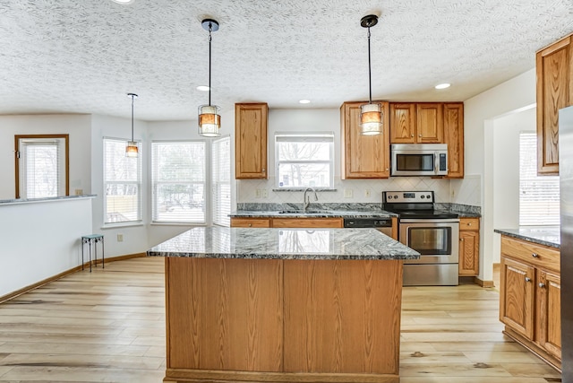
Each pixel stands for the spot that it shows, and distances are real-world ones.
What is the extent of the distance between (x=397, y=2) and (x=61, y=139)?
515 centimetres

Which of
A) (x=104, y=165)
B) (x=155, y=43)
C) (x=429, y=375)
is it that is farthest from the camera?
(x=104, y=165)

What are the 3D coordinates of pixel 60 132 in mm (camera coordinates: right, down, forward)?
(-3587, -938, 4656)

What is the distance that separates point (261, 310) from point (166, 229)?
390 centimetres

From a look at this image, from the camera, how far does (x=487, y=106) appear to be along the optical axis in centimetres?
355

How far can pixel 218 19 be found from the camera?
204 centimetres

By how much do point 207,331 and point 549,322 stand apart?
7.50 feet

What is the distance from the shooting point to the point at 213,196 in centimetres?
506

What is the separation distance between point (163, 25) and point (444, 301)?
369 cm

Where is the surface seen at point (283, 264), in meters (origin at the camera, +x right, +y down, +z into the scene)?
(-0.02, 0.46, 1.85)

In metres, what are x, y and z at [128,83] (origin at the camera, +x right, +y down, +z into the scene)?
(-1.79, -1.22, 3.32)

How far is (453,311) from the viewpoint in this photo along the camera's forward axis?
2.93 m

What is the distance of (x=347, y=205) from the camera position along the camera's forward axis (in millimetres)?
4359

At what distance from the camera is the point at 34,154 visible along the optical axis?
475cm

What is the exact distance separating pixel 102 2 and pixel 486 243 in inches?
176

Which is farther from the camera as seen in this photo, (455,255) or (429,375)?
(455,255)

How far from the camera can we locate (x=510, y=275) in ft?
7.72

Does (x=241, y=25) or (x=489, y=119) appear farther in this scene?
(x=489, y=119)

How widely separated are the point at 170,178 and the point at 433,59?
4350 mm

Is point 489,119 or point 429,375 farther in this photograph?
point 489,119

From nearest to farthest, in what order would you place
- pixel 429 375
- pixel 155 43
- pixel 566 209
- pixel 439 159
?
pixel 566 209 → pixel 429 375 → pixel 155 43 → pixel 439 159

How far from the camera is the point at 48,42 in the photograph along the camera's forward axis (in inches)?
93.2

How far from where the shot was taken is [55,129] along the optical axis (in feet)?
15.3
